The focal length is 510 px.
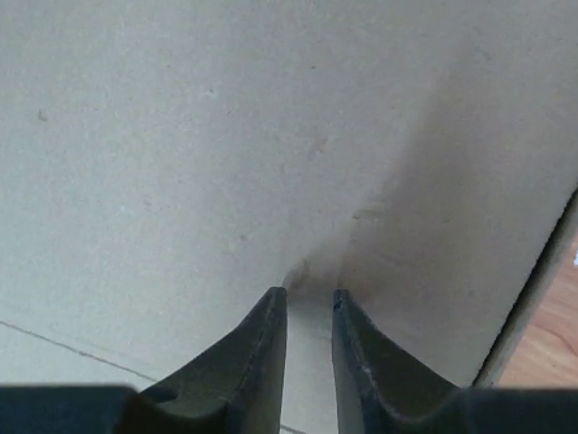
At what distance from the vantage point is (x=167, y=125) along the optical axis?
0.485ft

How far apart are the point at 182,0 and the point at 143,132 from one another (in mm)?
38

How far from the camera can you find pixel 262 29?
0.136 m

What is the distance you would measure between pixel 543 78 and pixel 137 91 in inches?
4.36

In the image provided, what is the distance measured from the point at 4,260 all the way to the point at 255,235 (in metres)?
0.089

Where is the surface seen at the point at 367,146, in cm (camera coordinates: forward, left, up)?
(13.9, -2.2, 1.9)

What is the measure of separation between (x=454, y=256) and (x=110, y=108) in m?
0.109

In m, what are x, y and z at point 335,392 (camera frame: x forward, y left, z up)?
(0.163, -0.015, -0.057)

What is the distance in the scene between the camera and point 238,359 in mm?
93

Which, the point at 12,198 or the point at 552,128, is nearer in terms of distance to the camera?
the point at 552,128

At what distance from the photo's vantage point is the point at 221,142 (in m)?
0.146

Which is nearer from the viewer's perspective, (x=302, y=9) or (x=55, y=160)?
(x=302, y=9)

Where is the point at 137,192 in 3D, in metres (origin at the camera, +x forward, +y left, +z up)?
(0.155, 0.046, 0.007)

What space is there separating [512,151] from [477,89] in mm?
19

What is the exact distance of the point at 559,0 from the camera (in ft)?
0.411

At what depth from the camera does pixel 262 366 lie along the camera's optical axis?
0.325ft

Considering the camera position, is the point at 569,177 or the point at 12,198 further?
the point at 12,198

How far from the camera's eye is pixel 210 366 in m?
0.090

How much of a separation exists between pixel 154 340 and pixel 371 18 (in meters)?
0.120

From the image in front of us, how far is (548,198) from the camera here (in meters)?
0.136

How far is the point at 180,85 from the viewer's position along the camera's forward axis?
0.144m
